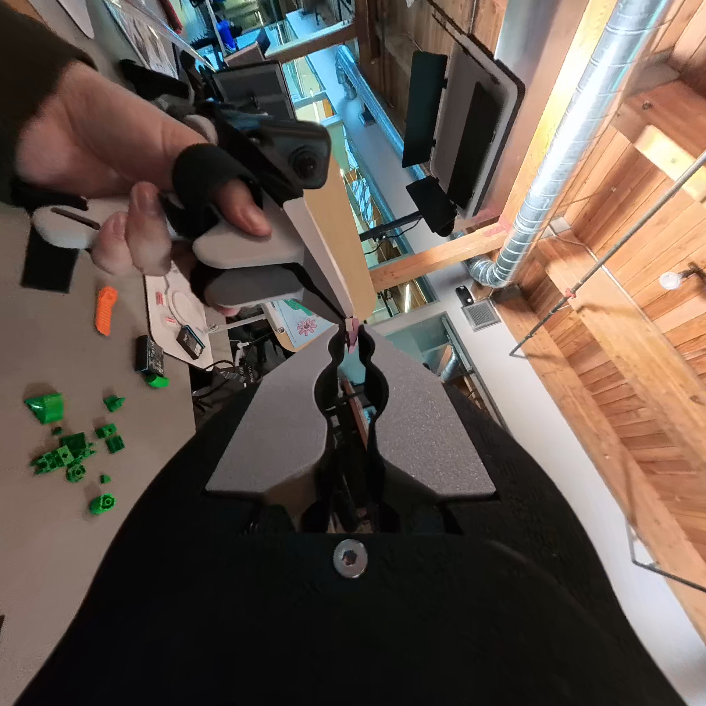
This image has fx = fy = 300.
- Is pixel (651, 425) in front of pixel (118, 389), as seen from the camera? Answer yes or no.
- No
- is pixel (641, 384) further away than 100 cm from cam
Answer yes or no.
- Yes
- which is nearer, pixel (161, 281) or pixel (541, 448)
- That's pixel (161, 281).
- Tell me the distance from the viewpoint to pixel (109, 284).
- Approximately 41 cm.
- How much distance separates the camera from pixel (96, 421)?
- 32 cm.
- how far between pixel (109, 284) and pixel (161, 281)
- Roughly 13 cm in a straight line.
